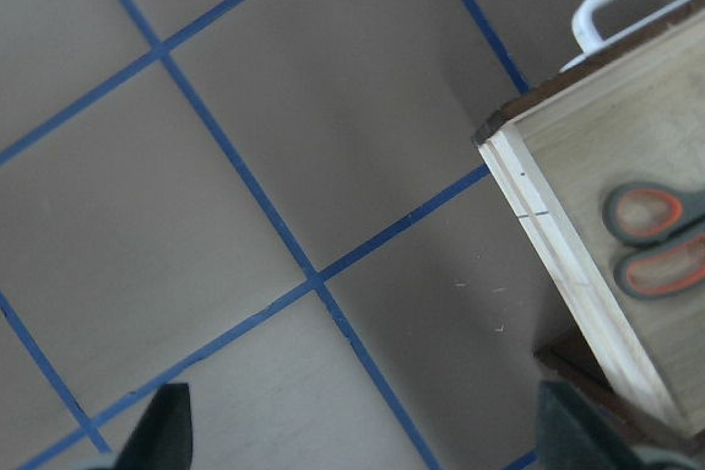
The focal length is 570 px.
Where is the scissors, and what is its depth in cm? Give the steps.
Position in the image: (657, 217)
Opposite edges: (654, 183), (654, 298)
Size in the image = 298 − 183 = 115 px
True size ≈ 7.6 cm
Distance from the camera = focal length × true size ÷ size in the image = 570 × 7.6 ÷ 115 = 37.7 cm
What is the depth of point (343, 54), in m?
0.49
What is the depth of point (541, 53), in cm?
49.1
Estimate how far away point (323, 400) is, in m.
0.50
